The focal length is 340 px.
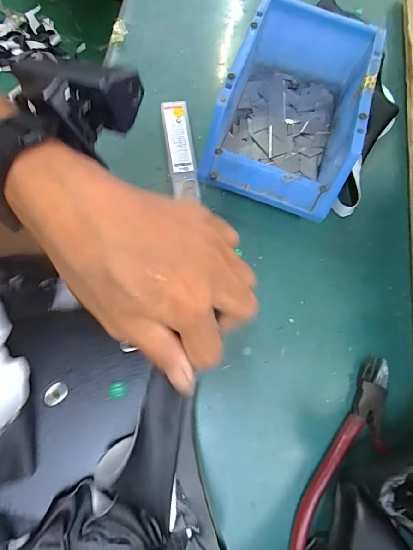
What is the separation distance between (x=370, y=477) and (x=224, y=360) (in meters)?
0.118

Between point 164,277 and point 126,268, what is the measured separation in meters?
0.018

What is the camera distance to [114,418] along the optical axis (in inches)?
9.19

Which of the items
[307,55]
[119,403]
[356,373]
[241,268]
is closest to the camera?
[241,268]

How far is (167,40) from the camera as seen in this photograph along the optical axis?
1.106 ft

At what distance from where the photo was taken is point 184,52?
1.122ft

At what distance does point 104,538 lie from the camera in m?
0.216

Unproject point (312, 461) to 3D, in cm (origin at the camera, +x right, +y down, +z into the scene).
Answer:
(7.8, 13.4, 27.4)

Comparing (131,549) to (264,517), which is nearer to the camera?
(131,549)

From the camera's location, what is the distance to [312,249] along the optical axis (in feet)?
1.016

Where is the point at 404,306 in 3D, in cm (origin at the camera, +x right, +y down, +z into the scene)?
(17.2, 2.5, 30.3)

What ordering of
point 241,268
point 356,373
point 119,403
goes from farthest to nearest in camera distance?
1. point 356,373
2. point 119,403
3. point 241,268

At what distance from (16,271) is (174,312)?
0.129 metres

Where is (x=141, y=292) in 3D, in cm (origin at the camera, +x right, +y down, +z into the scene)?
(-2.9, 0.7, 15.6)

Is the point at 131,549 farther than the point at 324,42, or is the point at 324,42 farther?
the point at 324,42

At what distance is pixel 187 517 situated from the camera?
0.731ft

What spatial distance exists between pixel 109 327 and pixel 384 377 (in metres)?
0.227

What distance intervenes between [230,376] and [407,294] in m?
0.171

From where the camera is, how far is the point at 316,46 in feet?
1.016

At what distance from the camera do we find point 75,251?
0.483 feet

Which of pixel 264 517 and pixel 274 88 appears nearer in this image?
pixel 264 517

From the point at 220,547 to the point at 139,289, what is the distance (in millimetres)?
171

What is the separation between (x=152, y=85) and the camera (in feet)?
1.082
